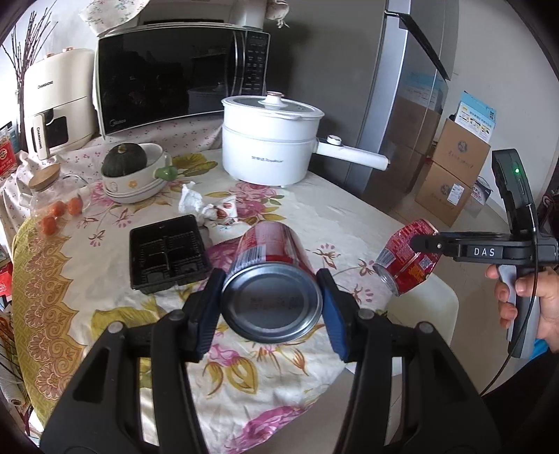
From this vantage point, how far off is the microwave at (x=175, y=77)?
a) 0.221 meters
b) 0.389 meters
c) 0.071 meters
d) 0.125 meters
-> b)
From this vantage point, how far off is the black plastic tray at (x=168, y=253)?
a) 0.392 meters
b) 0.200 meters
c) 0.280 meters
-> c)
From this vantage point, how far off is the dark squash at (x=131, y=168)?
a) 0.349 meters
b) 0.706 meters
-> a)
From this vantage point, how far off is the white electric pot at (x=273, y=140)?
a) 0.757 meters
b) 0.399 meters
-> b)
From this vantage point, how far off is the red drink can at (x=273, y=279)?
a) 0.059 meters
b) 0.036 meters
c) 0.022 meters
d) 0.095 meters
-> d)
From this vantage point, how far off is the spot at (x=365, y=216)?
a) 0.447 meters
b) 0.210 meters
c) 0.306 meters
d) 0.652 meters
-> a)
